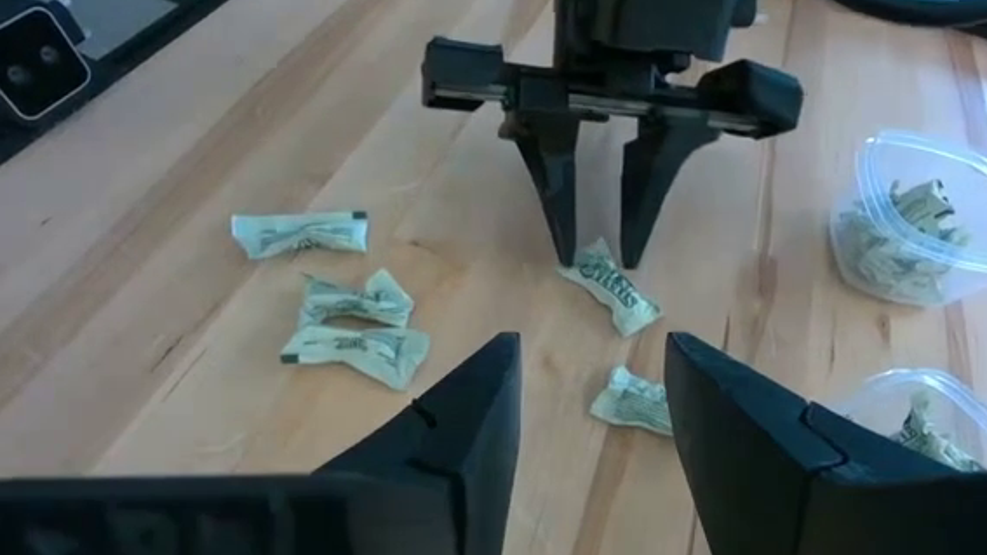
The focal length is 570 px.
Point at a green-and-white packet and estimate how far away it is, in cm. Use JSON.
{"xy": [383, 303], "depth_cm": 25.0}
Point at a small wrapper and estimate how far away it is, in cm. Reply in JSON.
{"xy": [631, 402], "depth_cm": 24.7}
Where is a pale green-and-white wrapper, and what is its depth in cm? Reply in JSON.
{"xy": [270, 235], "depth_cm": 26.5}
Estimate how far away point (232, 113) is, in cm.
31.6
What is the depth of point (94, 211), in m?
0.267
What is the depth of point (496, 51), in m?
0.241
